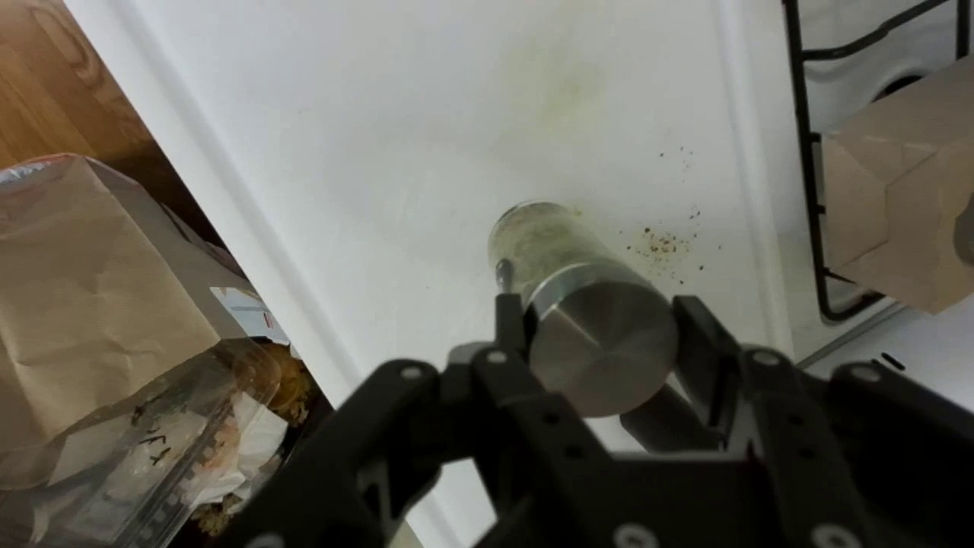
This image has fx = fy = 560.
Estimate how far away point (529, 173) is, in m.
0.280
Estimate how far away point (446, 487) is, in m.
0.331
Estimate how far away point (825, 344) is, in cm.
47.0
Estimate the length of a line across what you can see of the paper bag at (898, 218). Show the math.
Actual size ≈ 13.2 cm
Edges: (898, 91), (898, 299)
Size in the image = 299 - 91 = 208 px
